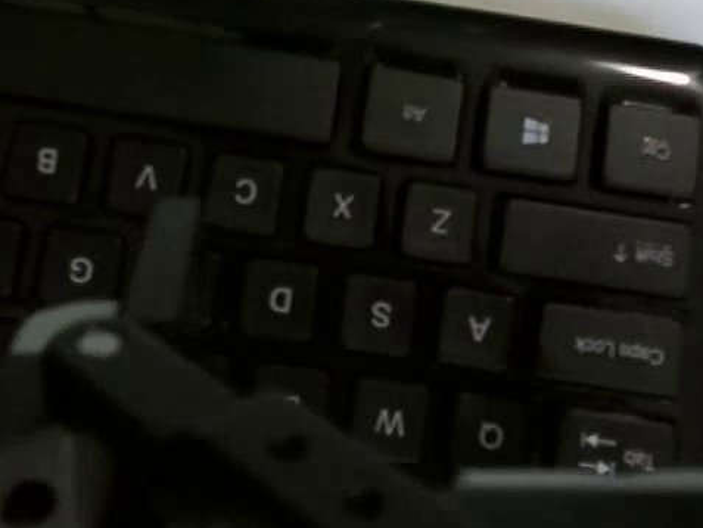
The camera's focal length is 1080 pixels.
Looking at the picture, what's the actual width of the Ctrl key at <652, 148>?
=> Approximately 19 mm
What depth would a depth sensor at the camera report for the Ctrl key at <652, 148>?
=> Approximately 210 mm
